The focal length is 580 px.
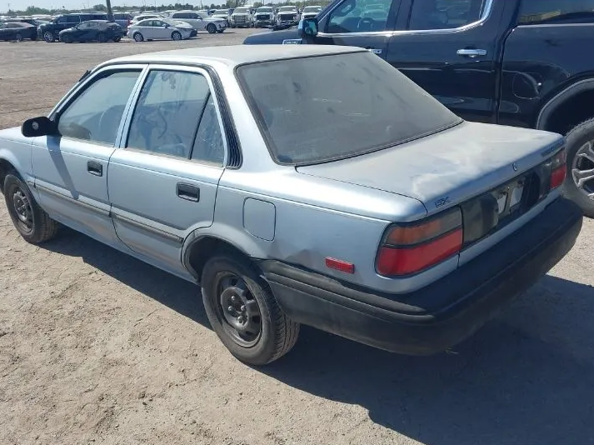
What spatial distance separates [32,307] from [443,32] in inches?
166

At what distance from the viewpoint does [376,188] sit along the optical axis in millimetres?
2453

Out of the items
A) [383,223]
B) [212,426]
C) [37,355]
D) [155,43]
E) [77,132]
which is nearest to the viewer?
[383,223]

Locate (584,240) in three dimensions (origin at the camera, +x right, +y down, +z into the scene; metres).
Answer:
(2.24, 0.14, 4.54)

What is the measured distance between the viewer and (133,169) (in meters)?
3.45

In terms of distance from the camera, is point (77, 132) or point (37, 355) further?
point (77, 132)

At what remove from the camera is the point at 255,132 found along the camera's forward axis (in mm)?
2866

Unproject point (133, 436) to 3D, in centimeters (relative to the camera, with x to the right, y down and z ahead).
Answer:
(-78, 102, 276)

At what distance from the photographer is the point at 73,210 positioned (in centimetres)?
416

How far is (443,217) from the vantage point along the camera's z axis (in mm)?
2445

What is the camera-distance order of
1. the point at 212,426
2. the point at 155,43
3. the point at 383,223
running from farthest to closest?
the point at 155,43 → the point at 212,426 → the point at 383,223

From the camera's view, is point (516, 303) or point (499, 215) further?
point (516, 303)

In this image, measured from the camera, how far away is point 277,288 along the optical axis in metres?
2.75

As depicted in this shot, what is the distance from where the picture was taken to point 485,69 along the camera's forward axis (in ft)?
16.7

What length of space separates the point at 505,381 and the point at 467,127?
1454 millimetres

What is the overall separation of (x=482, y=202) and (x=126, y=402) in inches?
80.5

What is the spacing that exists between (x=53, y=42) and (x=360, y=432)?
39.8 m

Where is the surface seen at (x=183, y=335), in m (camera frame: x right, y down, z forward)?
(-0.70, 0.70, 3.57)

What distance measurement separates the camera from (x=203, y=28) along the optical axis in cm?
4243

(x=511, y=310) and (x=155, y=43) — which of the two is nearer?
(x=511, y=310)

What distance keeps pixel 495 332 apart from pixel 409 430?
1007 millimetres

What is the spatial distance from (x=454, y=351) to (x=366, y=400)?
0.66 metres

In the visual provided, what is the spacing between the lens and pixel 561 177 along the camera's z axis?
132 inches
